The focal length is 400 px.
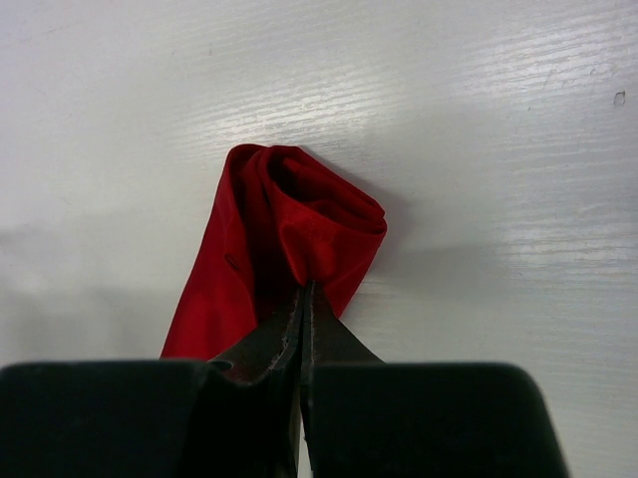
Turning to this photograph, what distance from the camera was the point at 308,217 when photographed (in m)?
0.14

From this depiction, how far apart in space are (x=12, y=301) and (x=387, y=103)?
0.946ft

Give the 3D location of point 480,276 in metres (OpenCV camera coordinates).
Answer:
(0.069, 0.015, 0.171)

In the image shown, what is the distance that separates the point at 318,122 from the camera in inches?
6.86

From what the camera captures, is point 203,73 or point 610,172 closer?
point 610,172

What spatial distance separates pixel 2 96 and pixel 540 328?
0.31 metres

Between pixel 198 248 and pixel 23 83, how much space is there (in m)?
0.14

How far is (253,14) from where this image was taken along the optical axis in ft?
0.56

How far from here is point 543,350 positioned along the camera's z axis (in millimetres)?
171

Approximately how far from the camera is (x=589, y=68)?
0.455ft

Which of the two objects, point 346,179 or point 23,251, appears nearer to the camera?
point 346,179

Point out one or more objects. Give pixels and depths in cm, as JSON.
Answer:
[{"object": "cloth", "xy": [288, 218], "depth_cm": 14.0}]

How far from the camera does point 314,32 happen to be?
0.16 metres

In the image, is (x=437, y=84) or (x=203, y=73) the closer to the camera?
(x=437, y=84)

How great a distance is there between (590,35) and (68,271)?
0.29m

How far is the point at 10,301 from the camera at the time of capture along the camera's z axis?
27.7 centimetres

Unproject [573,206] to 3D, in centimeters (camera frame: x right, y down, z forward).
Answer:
(9.8, -1.4, 15.2)

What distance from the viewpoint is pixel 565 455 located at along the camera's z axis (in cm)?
18.1
